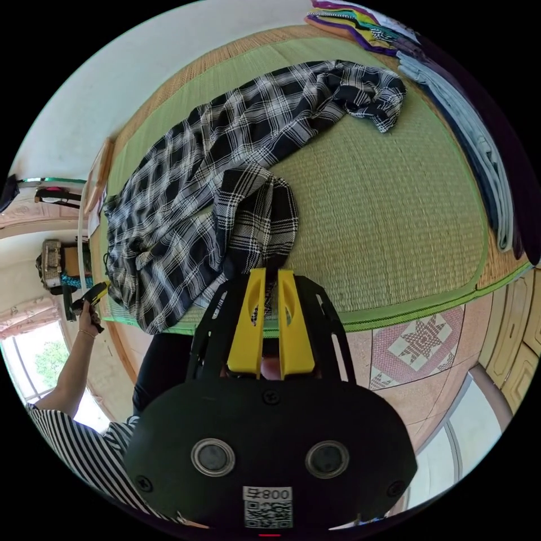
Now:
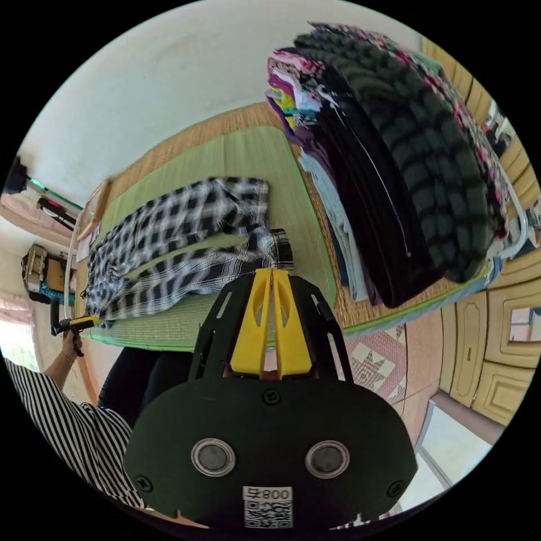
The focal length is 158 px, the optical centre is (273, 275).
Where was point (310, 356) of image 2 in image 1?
on the gripper
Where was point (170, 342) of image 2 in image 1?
hidden
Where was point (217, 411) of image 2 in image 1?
on the gripper
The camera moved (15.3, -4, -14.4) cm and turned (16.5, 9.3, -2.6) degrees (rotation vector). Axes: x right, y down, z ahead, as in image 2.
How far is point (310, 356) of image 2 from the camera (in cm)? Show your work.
In image 1: it moves with the camera, so can't triangulate
Depth by eye ≈ 6.3 cm
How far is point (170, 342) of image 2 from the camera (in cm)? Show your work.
In image 1: hidden, so can't triangulate
Depth by eye ≈ 30.3 cm
